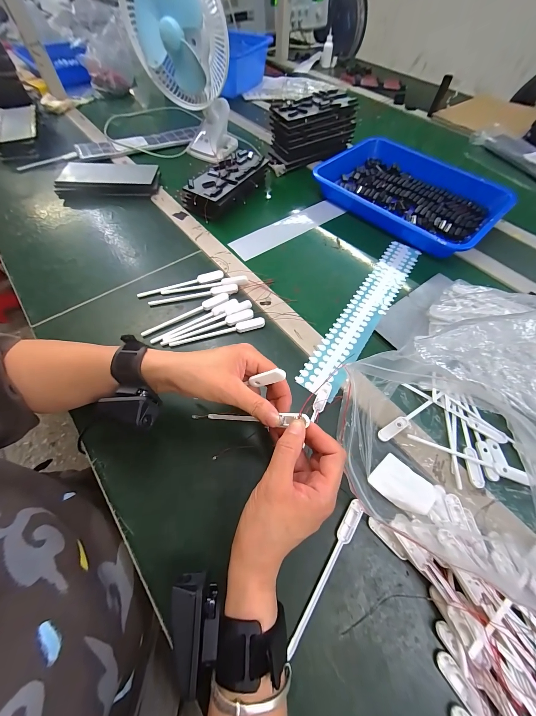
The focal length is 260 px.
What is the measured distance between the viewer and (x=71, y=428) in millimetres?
1036

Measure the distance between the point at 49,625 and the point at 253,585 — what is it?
164 millimetres

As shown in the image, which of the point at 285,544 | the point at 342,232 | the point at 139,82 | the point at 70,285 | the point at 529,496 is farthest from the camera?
the point at 139,82

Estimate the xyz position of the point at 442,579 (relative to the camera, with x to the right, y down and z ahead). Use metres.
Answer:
(0.167, 0.212, 0.248)

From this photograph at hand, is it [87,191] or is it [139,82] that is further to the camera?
[139,82]

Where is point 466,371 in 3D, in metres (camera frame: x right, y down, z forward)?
(0.285, 0.019, 0.369)

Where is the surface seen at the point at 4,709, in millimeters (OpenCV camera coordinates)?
(-164, 218, 163)

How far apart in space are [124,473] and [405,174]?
81.4cm

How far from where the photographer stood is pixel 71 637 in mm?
210

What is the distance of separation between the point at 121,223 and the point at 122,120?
2.123 ft

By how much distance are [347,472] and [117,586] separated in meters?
0.282

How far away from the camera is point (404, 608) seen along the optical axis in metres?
0.245

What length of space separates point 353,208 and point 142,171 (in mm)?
472

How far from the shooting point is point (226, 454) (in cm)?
31.3

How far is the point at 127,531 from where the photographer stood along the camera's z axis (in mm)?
272

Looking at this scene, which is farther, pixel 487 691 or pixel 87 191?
pixel 87 191

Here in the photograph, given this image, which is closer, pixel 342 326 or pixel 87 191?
pixel 342 326

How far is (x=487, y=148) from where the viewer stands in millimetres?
710

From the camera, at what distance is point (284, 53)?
112.1cm

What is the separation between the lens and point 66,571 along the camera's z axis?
9.05 inches

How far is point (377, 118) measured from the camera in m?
0.810

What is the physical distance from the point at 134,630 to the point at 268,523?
0.766 ft

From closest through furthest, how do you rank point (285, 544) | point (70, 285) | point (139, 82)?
point (285, 544) → point (70, 285) → point (139, 82)
